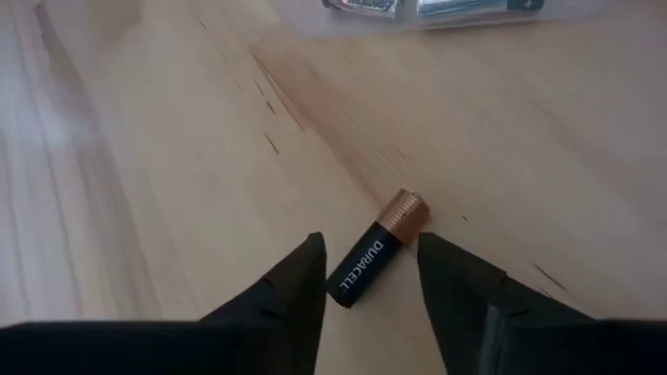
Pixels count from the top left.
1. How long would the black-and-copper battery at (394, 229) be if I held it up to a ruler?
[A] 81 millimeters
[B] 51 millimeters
B
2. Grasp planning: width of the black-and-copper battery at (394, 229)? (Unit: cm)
1.3 centimeters
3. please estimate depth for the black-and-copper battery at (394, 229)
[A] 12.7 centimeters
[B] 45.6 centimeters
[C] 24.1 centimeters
A
